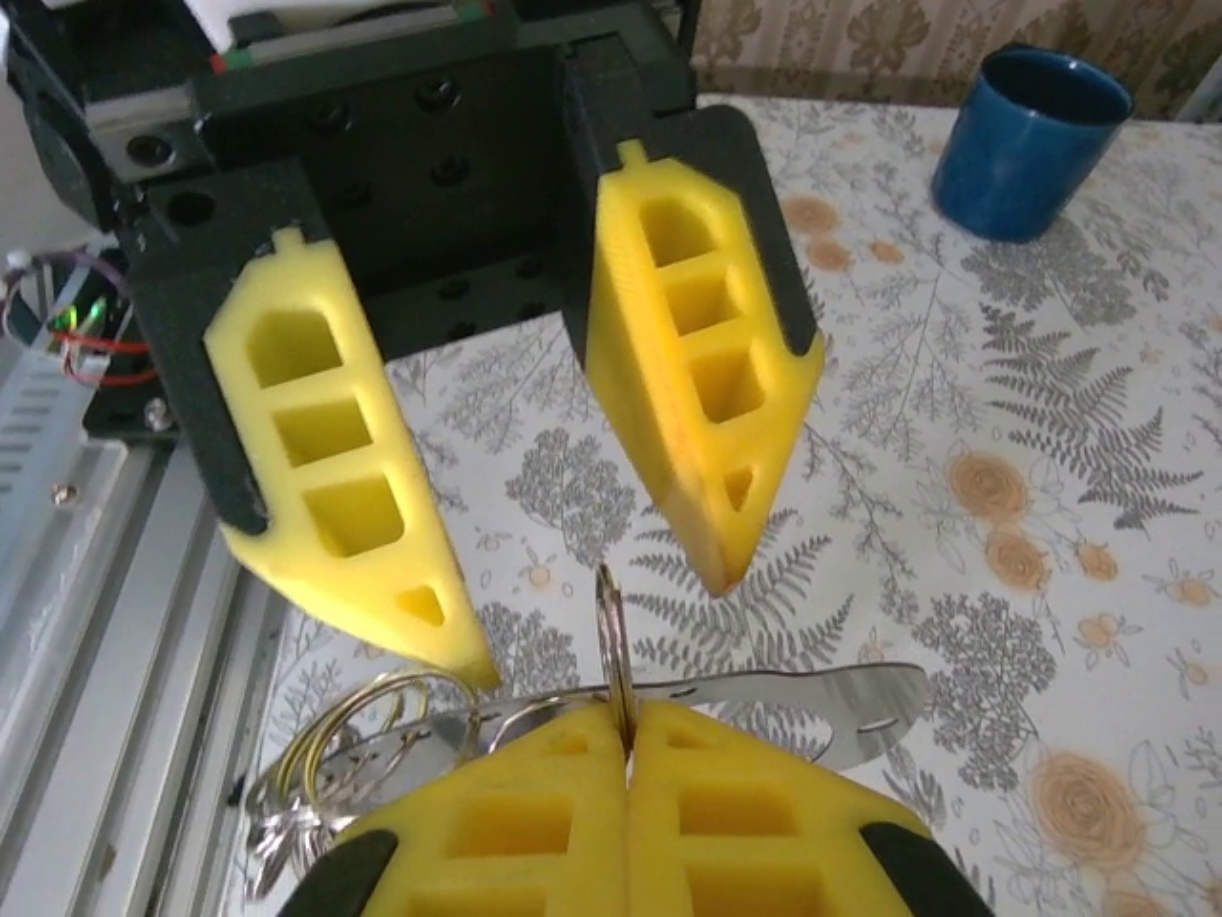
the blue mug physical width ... 8.1 cm
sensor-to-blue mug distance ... 42.7 cm
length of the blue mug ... 11.6 cm
